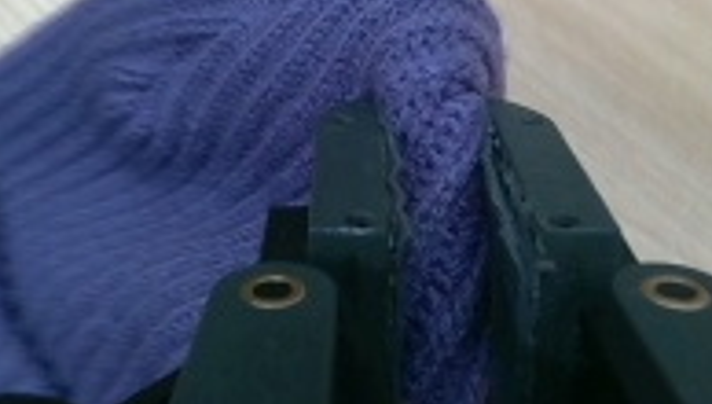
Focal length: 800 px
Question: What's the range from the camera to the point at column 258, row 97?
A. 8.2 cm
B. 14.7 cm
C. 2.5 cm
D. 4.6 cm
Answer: B

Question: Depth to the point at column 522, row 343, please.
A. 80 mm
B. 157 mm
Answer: A

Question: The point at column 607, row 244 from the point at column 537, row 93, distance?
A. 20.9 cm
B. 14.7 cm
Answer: B

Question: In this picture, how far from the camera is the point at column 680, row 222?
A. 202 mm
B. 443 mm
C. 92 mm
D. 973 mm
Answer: A

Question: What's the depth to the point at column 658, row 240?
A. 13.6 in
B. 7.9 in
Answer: B

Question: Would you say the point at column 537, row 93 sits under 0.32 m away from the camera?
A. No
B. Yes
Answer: B

